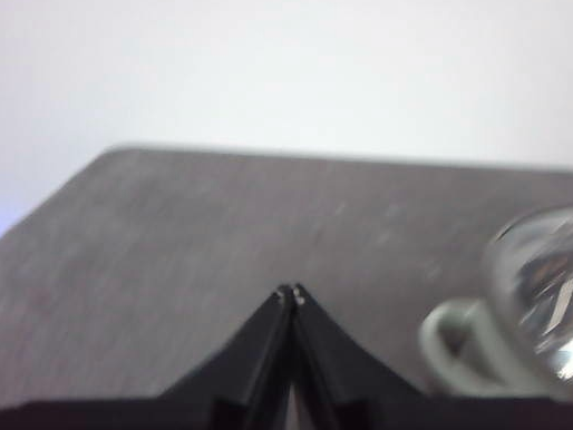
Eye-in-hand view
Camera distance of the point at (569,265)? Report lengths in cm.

33.1 centimetres from the camera.

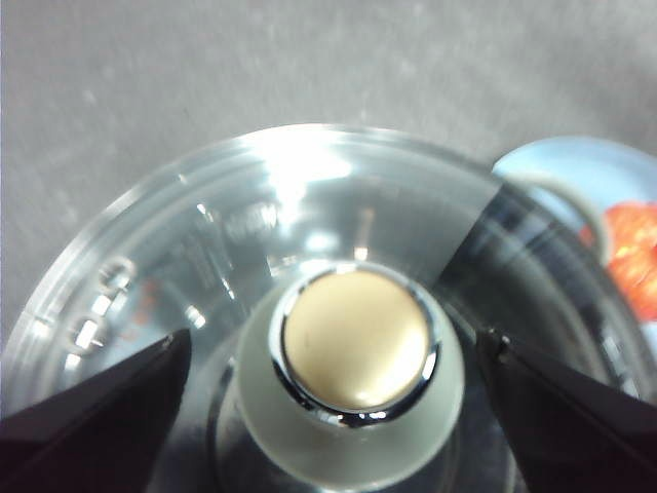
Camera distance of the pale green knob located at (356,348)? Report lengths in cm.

12.3 centimetres from the camera.

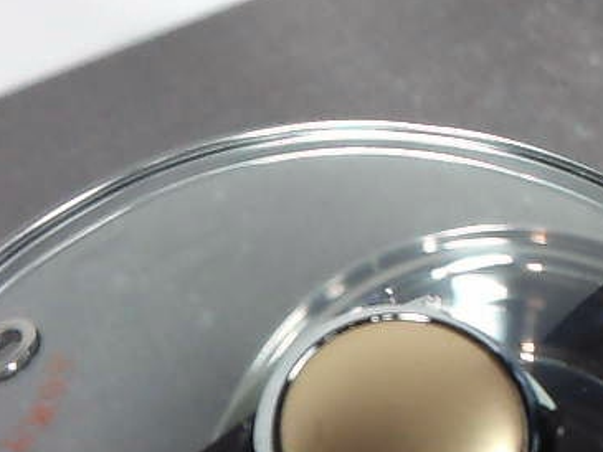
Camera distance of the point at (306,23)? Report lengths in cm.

74.2 centimetres from the camera.

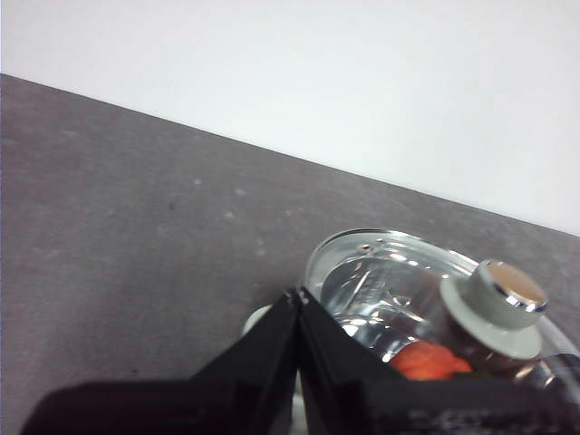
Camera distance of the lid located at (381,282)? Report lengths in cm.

36.5 centimetres from the camera.

